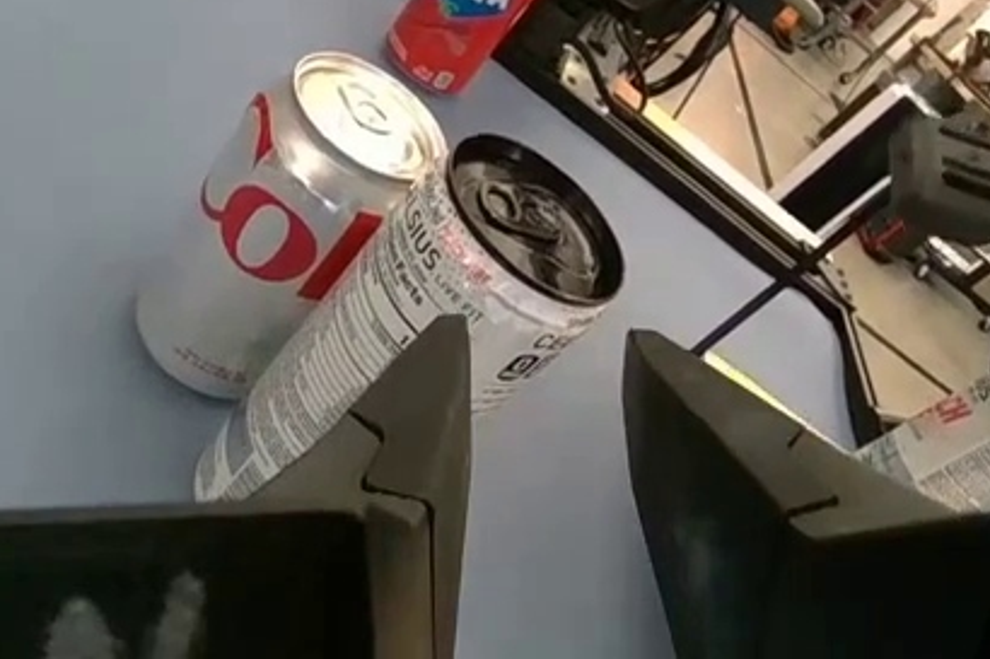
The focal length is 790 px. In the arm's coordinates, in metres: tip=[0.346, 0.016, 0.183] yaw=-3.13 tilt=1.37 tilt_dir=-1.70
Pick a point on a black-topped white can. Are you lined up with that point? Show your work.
Black-topped white can: at (513, 261)
Where the gripper would land, going straight down: below the picture
Offset right in the picture ≈ 0.014 m
Offset up in the picture ≈ 0.064 m
Picture right, in the arm's axes = (cos(yaw), sin(yaw)) = (cos(-3.13), sin(-3.13)) = (-1.000, -0.012)
Picture up, in the arm's axes = (-sin(yaw), cos(yaw)) = (0.012, -1.000)
Move = offset right × picture right + offset up × picture up = 0.014 × (-1.000, -0.012) + 0.064 × (0.012, -1.000) = (-0.013, -0.064) m
Target = tip + move = (0.346, 0.016) + (-0.013, -0.064) = (0.333, -0.048) m
Length of the move = √((-0.013)² + (-0.064)²) = 0.065 m
Lined up (within 0.02 m)? 0.065 ≥ 0.02, so no
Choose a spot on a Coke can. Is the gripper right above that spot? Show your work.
Coke can: at (298, 225)
Where the gripper would land, going straight down: below the picture
Offset right in the picture ≈ -0.023 m
Offset up in the picture ≈ 0.115 m
Picture right, in the arm's axes = (cos(yaw), sin(yaw)) = (cos(-3.13), sin(-3.13)) = (-1.000, -0.012)
Picture up, in the arm's axes = (-sin(yaw), cos(yaw)) = (0.012, -1.000)
Move = offset right × picture right + offset up × picture up = -0.023 × (-1.000, -0.012) + 0.115 × (0.012, -1.000) = (0.024, -0.115) m
Target = tip + move = (0.346, 0.016) + (0.024, -0.115) = (0.370, -0.099) m
Length of the move = √(0.024² + (-0.115)²) = 0.117 m
Lined up (within 0.02 m)? 0.117 ≥ 0.02, so no
